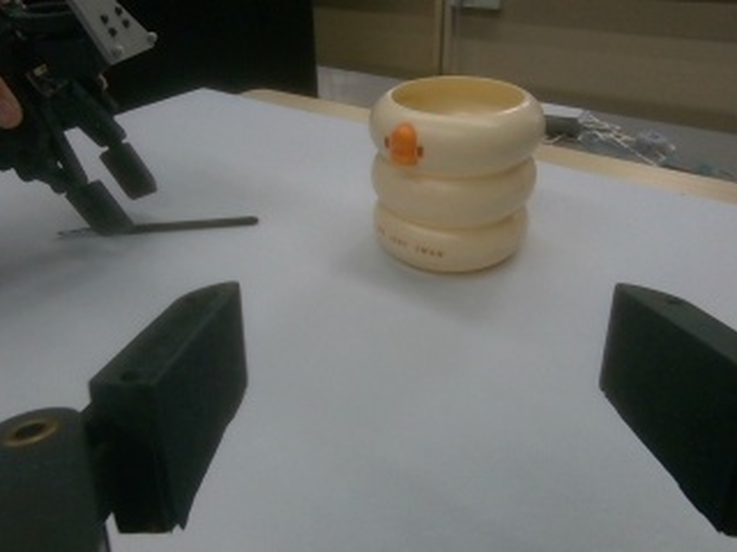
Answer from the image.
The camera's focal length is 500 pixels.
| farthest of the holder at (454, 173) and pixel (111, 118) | Pixel (111, 118) |
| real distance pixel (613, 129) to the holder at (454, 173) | 2.166 meters |
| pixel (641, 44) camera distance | 1.289 meters |
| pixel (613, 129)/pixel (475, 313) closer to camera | Pixel (475, 313) |
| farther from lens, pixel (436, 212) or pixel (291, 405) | Pixel (436, 212) |
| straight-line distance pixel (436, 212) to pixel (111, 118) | 0.235 meters |
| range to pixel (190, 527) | 0.191 meters |
